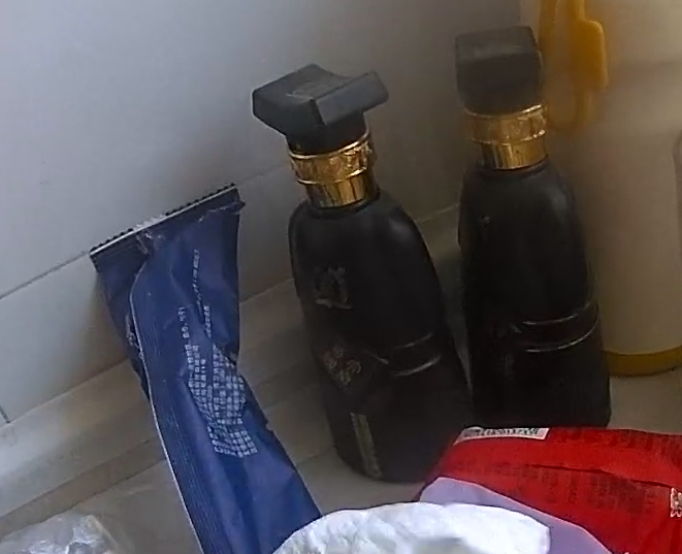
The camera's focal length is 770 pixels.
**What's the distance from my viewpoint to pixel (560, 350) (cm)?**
26.1 centimeters

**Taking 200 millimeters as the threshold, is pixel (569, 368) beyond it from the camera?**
yes

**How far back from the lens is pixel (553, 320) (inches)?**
10.1 inches

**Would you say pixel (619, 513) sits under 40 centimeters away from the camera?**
yes

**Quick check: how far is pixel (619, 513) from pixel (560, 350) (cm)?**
7.5 centimeters

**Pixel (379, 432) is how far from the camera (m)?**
0.279 meters

